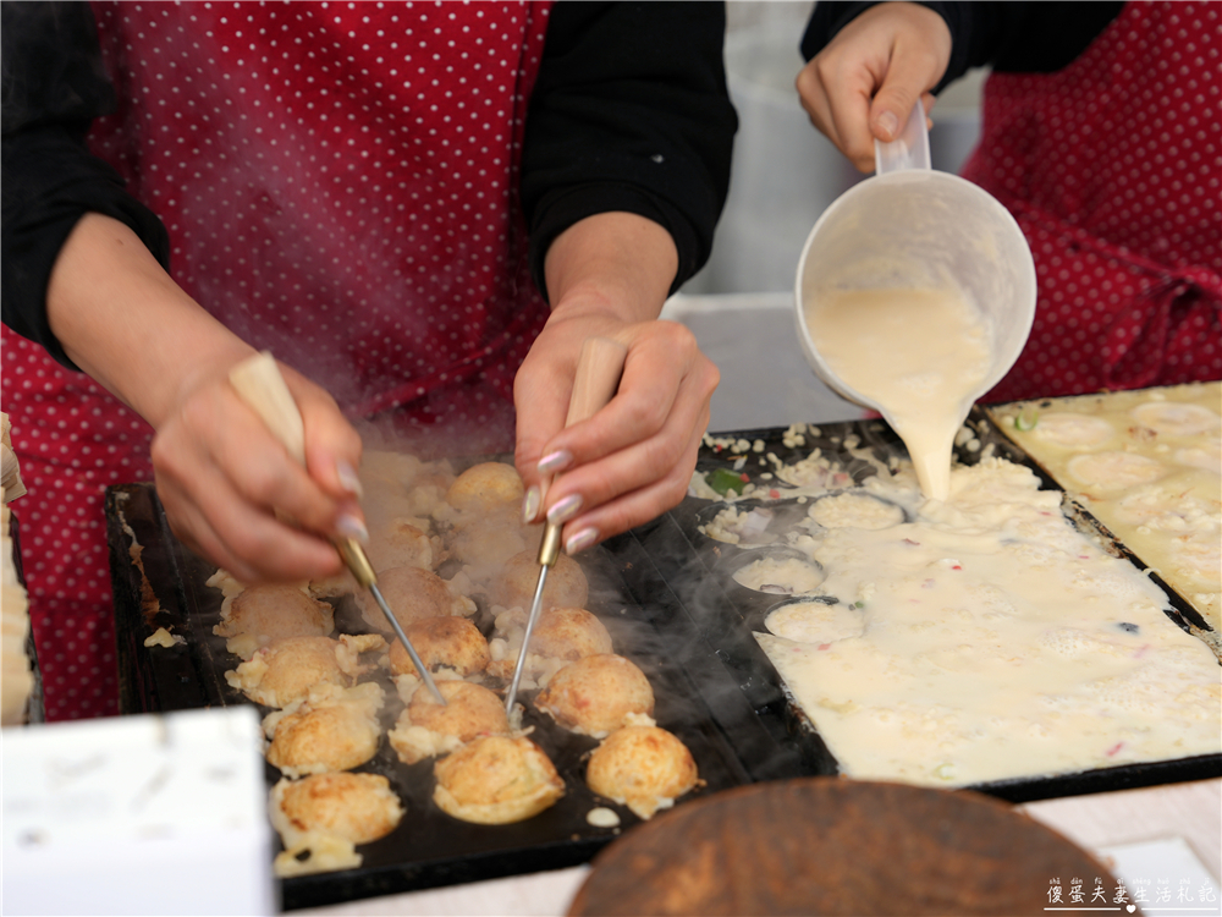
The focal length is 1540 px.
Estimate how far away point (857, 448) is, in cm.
67.1
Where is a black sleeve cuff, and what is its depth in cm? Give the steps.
Position in the image: (609, 202)
Edges: (534, 217), (698, 234)
Size in pixels = sqrt((698 - 534)^2 + (234 - 217)^2) = 165 px
True size ≈ 6.8 cm
Distance from the camera = focal length * true size / size in pixels = 1540 * 6.8 / 165 = 63.5 cm
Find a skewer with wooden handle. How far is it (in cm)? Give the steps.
Position in the image: (582, 407)
Edges: (508, 712), (607, 338)
Size in pixels = sqrt((607 - 508)^2 + (712 - 338)^2) = 387 px
True size ≈ 12.3 cm
Distance from the camera = focal length * true size / size in pixels = 1540 * 12.3 / 387 = 48.9 cm
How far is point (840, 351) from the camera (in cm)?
64.7
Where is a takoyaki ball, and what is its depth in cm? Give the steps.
Position in the image: (302, 666)
Edges: (231, 685), (385, 644)
Size in pixels = sqrt((385 - 231)^2 + (685 - 644)^2) = 159 px
True size ≈ 5.2 cm
Distance from the camera = focal length * true size / size in pixels = 1540 * 5.2 / 159 = 50.4 cm
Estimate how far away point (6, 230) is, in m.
0.538
